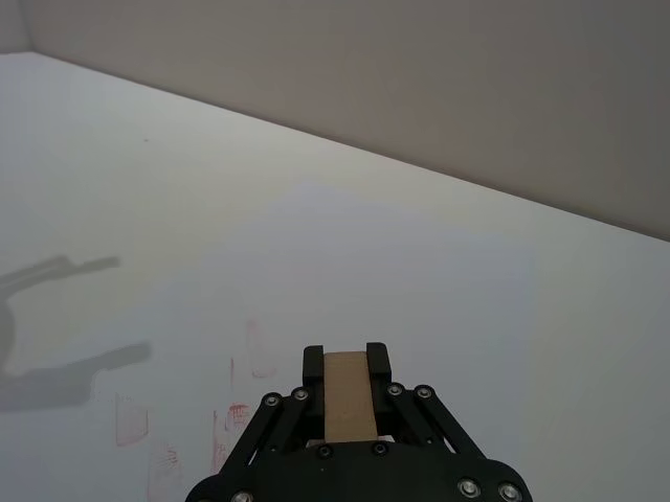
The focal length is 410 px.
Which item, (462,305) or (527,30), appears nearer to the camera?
(462,305)

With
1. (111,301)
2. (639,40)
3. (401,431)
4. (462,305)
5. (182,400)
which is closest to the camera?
(401,431)

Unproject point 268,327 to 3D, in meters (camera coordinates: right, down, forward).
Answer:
(-0.037, 0.043, 0.234)

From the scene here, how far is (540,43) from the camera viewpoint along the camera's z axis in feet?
1.132

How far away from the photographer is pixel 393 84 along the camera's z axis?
42.3cm

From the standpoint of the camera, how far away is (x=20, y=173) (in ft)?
1.163

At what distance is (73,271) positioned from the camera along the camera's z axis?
0.835 feet

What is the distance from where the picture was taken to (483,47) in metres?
0.368

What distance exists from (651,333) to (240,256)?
275mm

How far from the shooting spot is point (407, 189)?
1.282ft

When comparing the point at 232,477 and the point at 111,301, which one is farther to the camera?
the point at 111,301

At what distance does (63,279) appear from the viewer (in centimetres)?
24.7

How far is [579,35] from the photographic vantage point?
0.330 meters

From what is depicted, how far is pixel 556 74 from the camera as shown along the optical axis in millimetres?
351

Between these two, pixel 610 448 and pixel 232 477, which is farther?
pixel 610 448

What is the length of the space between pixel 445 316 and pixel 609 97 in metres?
0.247

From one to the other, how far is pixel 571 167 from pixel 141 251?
37.4cm

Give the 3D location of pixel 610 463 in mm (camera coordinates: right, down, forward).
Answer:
(128, 98, 188)

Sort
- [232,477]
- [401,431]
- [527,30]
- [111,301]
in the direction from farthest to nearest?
[527,30], [111,301], [401,431], [232,477]

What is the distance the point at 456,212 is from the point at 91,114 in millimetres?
426

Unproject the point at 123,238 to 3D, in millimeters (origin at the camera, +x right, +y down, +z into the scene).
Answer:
(-148, -9, 288)

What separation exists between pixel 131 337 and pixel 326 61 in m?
0.355

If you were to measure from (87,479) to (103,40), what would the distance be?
0.632 meters
